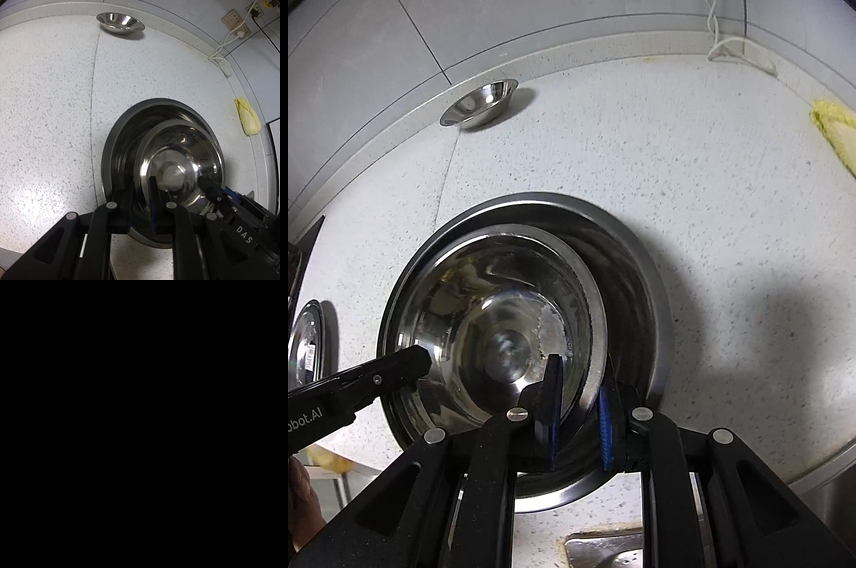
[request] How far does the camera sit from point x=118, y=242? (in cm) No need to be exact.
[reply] 14
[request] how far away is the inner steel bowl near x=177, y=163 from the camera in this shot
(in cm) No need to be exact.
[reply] 15
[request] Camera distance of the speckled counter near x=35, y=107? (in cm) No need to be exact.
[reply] 15
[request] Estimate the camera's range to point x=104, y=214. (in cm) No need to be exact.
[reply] 7
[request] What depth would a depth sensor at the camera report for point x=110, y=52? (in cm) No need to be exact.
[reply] 23
